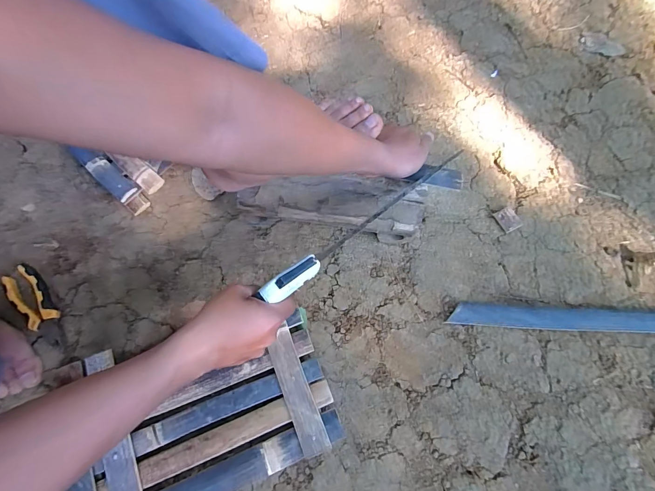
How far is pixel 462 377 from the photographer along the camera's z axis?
525 millimetres

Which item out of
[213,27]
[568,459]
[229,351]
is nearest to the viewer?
[213,27]

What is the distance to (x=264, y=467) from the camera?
461mm

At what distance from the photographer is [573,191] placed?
648 mm

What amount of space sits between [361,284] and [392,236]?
95mm

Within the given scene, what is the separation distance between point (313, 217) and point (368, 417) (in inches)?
12.30

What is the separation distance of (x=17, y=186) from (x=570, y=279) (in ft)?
3.278

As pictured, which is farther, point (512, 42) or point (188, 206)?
point (512, 42)

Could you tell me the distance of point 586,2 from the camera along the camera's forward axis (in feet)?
2.649

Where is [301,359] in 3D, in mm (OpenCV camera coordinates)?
(-39, 170, 515)

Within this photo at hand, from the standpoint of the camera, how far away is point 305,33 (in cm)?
75.3

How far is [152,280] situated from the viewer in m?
0.564

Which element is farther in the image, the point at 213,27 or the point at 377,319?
the point at 377,319

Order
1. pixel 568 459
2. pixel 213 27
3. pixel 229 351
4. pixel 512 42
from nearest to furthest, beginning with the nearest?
pixel 213 27, pixel 229 351, pixel 568 459, pixel 512 42

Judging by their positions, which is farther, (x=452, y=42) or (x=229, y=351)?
(x=452, y=42)

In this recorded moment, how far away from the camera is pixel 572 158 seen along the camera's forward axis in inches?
26.64

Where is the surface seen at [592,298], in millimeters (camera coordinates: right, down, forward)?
(444, 88, 581)

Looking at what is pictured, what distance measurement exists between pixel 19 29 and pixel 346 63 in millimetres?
669

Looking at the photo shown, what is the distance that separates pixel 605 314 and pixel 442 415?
12.19 inches

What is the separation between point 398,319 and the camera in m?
0.554

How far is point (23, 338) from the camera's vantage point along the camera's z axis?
51.7 cm

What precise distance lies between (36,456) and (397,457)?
41.9cm

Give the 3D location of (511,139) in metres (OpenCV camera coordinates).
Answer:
(0.361, -0.208, 0.678)
